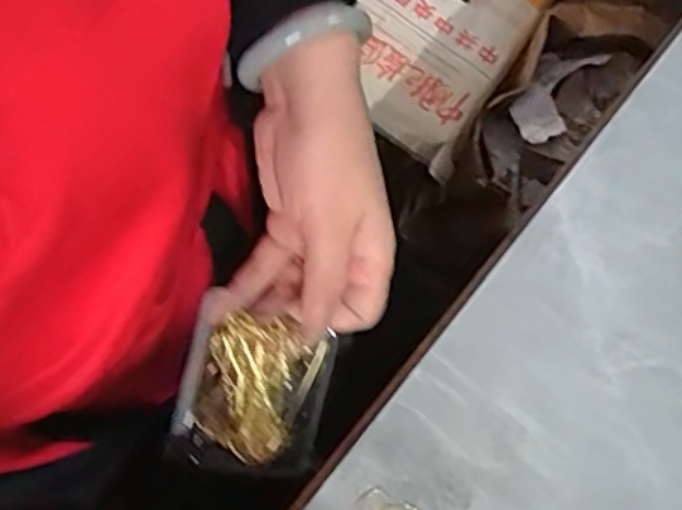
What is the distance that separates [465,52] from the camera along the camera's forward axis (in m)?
0.65

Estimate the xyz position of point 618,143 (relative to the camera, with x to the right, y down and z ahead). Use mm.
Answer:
(134, -54, 351)

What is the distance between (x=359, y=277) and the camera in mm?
345

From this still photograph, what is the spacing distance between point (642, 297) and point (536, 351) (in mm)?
57

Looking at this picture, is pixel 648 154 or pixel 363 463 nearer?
pixel 363 463

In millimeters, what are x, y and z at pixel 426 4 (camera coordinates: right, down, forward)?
(78, -229, 662)

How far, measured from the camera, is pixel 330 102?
1.064 feet

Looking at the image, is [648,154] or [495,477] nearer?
[495,477]

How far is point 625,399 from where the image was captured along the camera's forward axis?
12.81 inches

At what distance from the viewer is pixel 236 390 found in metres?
0.36

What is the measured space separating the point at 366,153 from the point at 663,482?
0.644 ft

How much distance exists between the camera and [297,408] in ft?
1.18

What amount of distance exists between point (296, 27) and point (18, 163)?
0.488ft

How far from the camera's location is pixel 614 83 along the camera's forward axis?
27.72 inches

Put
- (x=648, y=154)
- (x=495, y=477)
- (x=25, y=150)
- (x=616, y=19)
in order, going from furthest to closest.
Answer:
(x=616, y=19)
(x=648, y=154)
(x=495, y=477)
(x=25, y=150)

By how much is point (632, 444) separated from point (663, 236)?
99mm

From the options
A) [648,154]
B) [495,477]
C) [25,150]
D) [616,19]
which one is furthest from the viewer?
[616,19]

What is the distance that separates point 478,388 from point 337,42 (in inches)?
6.62

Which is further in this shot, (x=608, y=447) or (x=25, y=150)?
(x=608, y=447)

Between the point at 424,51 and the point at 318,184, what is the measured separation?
375 millimetres

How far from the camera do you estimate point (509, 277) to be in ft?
1.09

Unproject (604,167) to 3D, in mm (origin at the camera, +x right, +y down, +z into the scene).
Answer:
(126, -42, 347)

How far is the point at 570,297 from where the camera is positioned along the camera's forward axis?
33.2cm
